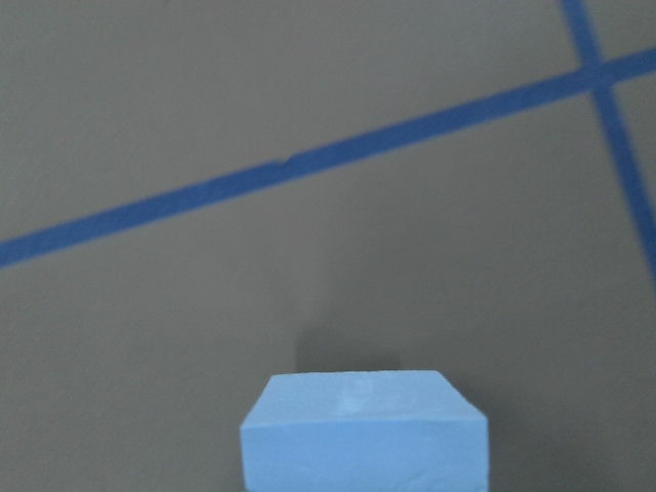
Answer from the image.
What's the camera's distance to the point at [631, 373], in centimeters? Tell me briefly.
The camera is separated from the point at [631, 373] by 18.7 centimeters.
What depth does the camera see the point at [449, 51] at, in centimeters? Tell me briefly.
Measured from the camera, the point at [449, 51] is 19.7 centimeters away.
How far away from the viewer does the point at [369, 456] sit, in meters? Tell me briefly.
The point at [369, 456] sits 0.116 meters from the camera.
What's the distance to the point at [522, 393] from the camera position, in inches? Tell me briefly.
The point at [522, 393] is at a depth of 7.4 inches.
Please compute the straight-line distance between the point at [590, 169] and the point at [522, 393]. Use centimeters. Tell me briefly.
As the crow flies, the point at [590, 169] to the point at [522, 393] is 9.4 centimeters.
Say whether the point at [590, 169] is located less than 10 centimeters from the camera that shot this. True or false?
False.
